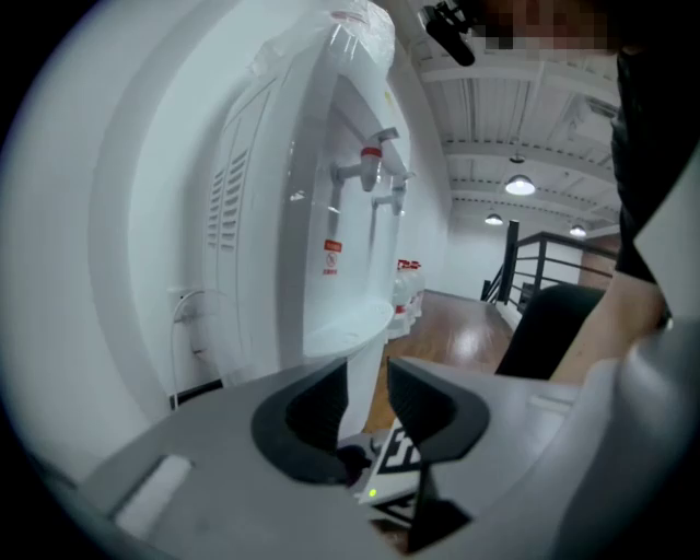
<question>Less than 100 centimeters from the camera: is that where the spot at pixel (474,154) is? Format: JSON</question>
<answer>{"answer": false}</answer>
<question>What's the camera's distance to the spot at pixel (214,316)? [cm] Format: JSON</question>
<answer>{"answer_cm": 22.1}</answer>
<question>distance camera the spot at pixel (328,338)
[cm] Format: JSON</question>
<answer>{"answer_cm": 18.1}</answer>
